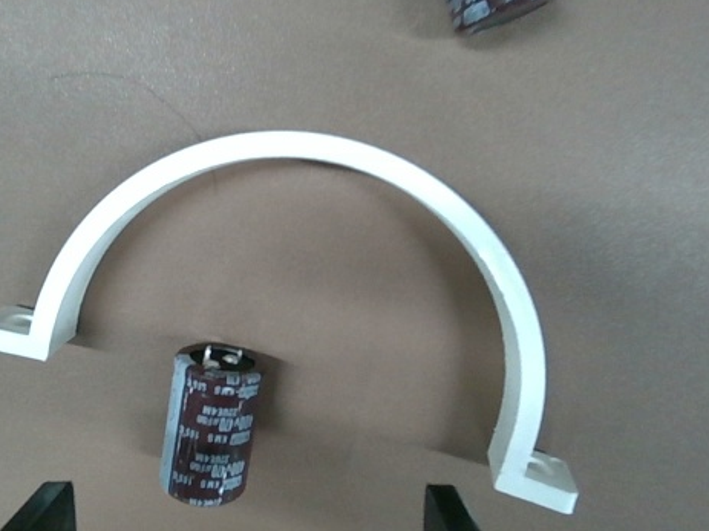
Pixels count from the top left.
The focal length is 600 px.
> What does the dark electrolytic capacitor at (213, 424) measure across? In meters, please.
Roughly 0.028 meters.
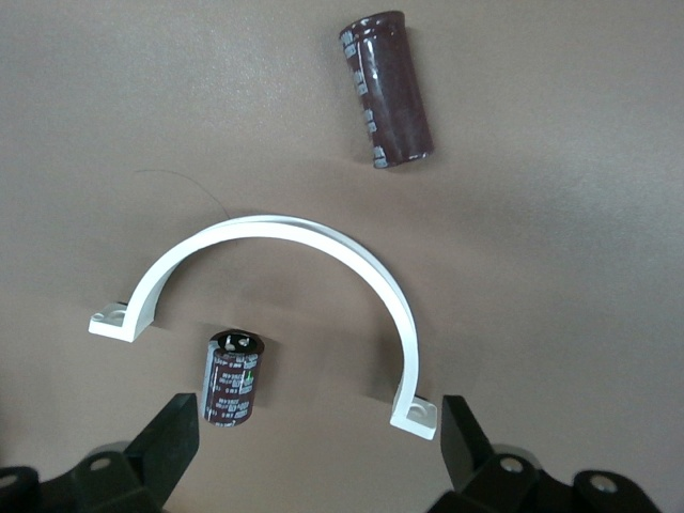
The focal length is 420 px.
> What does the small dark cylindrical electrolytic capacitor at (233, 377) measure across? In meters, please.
Roughly 0.028 meters.
